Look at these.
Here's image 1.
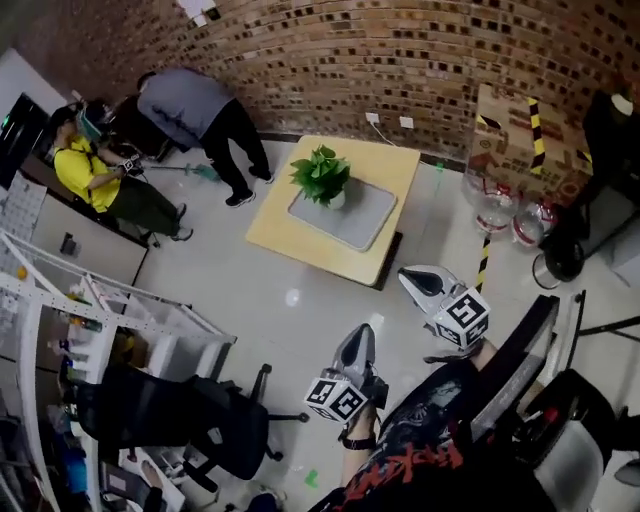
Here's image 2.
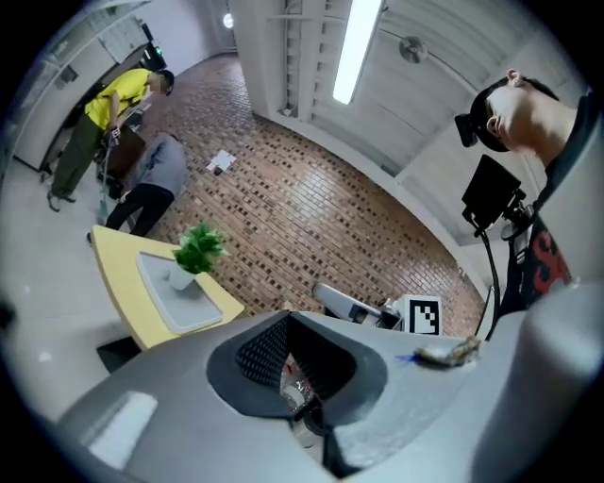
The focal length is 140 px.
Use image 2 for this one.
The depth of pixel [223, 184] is 4.6 ft.
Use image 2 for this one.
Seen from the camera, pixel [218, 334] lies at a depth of 0.2 ft.
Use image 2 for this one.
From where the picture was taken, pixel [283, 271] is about 4.5 ft away.
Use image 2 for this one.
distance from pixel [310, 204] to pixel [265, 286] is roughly 3.2 ft
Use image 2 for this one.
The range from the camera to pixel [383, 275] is 4.8 ft.
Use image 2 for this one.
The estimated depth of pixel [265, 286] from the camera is 4.3 ft.
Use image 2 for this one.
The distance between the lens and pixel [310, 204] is 4.9 ft.
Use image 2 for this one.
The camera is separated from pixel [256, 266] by 4.4 ft.
